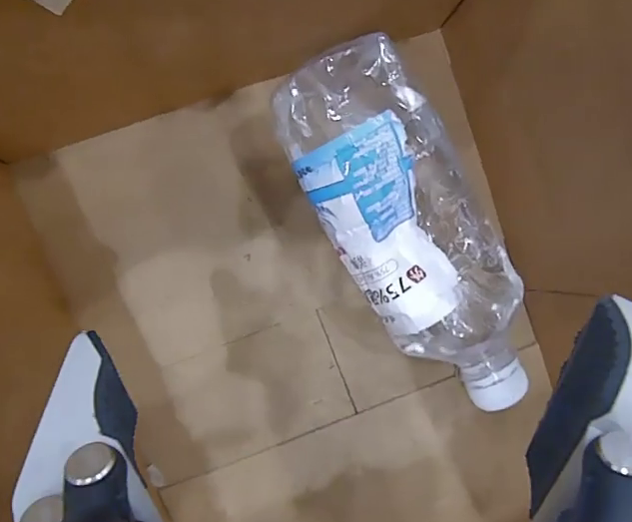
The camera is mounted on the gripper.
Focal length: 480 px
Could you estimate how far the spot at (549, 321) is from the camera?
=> 9.6 inches
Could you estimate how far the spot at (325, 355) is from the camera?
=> 10.0 inches
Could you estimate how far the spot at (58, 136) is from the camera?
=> 8.8 inches
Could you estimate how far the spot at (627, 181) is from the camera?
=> 6.3 inches
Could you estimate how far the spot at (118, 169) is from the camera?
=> 9.5 inches
